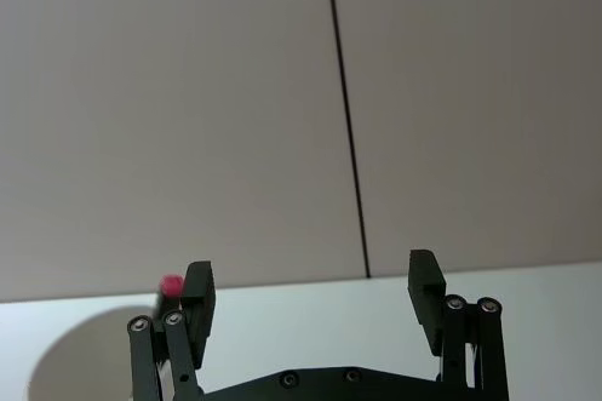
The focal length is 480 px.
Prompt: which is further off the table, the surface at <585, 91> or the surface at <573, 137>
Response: The surface at <585, 91>.

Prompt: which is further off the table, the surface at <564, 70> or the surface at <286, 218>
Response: The surface at <564, 70>.

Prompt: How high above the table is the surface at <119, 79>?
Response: 228 mm.

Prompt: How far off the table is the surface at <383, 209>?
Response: 76 mm.

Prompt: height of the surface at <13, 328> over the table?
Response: 0 mm.

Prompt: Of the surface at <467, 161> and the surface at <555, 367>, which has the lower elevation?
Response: The surface at <555, 367>.

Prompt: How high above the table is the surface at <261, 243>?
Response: 49 mm.

